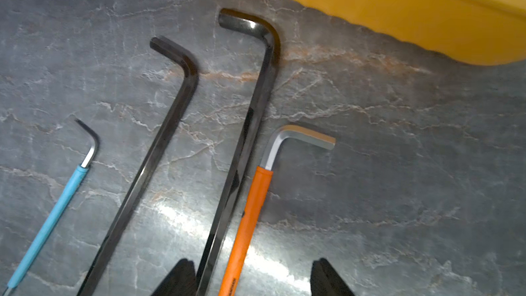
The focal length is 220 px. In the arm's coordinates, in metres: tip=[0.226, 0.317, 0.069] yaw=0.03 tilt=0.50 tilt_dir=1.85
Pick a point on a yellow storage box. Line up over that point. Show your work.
Yellow storage box: pixel (466, 16)
Spot straight below the gripper: (260, 231)
Error right in the picture ~ 0.091 m
Error up in the picture ~ 0.105 m
Picture right, in the arm's axes = (cos(yaw), sin(yaw)) = (cos(0.03), sin(0.03)) = (1.000, 0.030)
Picture up, in the arm's axes = (-sin(yaw), cos(yaw)) = (-0.030, 1.000)
Move = error right * picture right + error up * picture up = 0.091 * (1.000, 0.030) + 0.105 * (-0.030, 1.000) = (0.088, 0.108) m
Goal = tip + move = (0.226, 0.317) + (0.088, 0.108) = (0.314, 0.425) m
Distance to move = sqrt(0.088**2 + 0.108**2) = 0.139 m
Lined up to begin with (within 0.02 m)? 0.139 >= 0.02, so no
